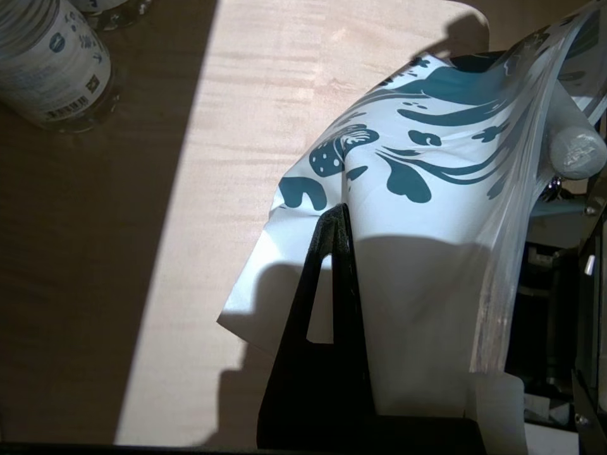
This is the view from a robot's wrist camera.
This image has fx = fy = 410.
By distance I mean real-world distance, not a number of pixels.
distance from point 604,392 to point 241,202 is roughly 0.383 m
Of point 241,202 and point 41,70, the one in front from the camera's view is point 41,70.
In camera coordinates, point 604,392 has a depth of 0.376 m.
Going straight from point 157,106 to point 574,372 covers 0.475 m.
